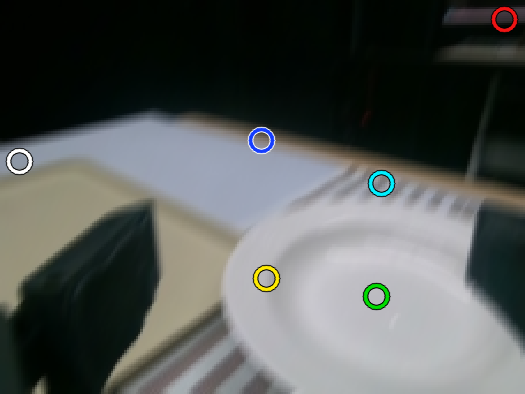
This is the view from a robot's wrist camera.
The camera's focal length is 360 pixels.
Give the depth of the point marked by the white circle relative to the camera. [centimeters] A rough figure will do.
54 cm
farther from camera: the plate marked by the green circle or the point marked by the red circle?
the point marked by the red circle
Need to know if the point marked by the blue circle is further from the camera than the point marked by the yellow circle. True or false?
true
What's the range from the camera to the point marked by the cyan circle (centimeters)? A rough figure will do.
44 cm
